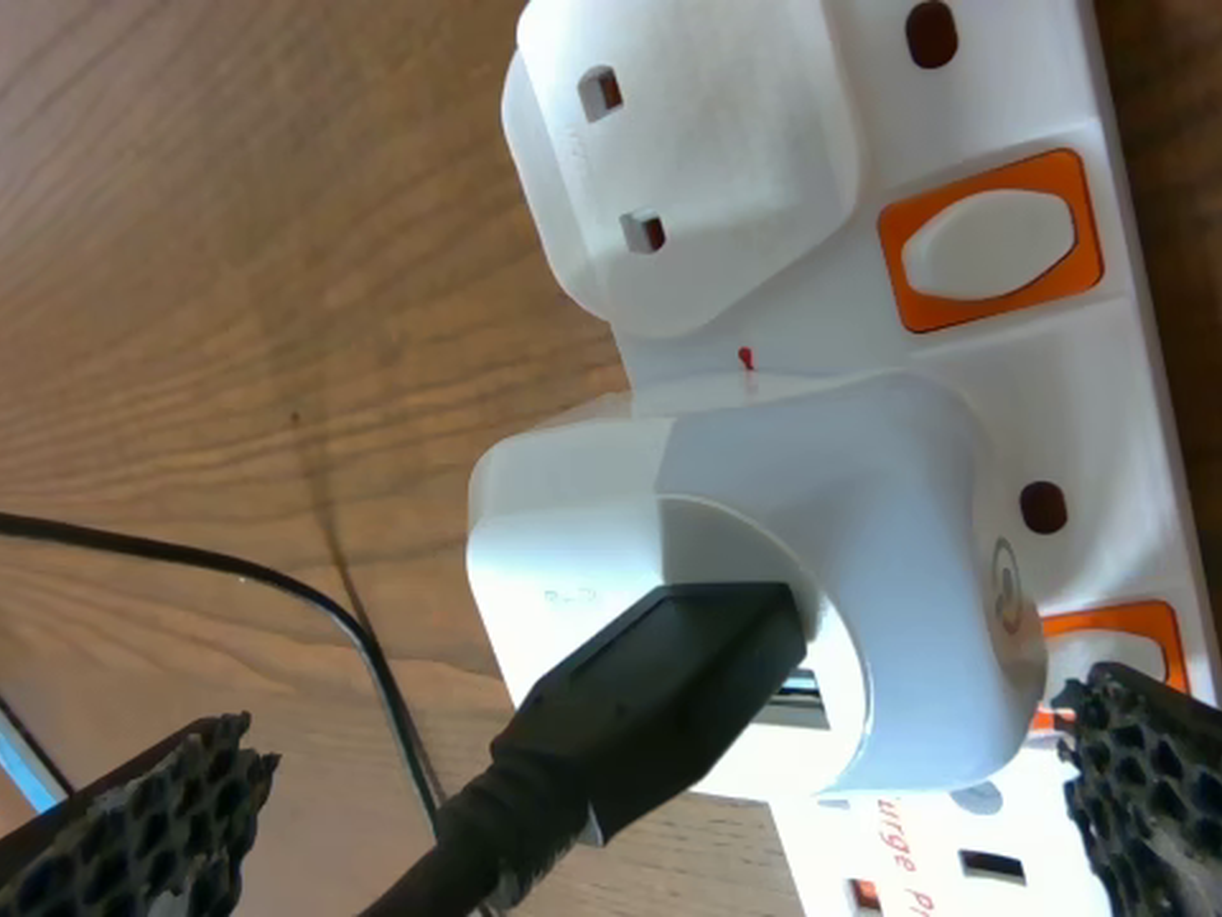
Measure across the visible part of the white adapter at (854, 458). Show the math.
Actual size ≈ 8.2 cm
Edge pixels: (484, 458), (1177, 458)
Size in the image = 1177 - 484 = 693 px
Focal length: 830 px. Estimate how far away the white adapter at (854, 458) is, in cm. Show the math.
Distance from the camera = focal length × actual size / size in the image = 830 × 8.2 / 693 = 9.8 cm
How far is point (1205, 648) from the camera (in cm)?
9.9
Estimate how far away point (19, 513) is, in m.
0.38
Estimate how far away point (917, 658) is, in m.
0.08
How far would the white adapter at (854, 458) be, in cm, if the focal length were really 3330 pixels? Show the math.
Distance from the camera = focal length × actual size / size in the image = 3330 × 8.2 / 693 = 39.4 cm
